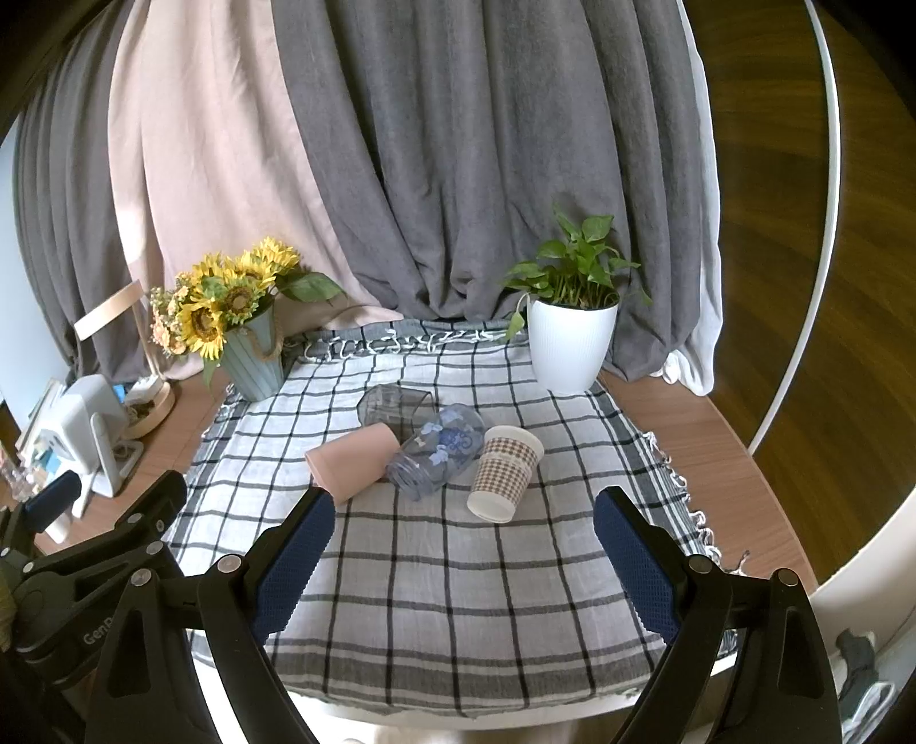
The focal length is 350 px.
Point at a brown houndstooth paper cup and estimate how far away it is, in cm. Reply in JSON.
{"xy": [513, 450], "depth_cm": 37.5}
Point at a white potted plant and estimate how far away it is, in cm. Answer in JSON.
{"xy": [571, 290], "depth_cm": 49.1}
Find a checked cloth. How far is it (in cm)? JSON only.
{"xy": [434, 608], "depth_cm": 29.0}
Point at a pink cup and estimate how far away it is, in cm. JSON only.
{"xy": [348, 463], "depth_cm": 37.5}
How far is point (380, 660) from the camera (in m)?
0.24
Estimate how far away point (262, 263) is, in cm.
47.0
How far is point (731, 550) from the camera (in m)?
0.29
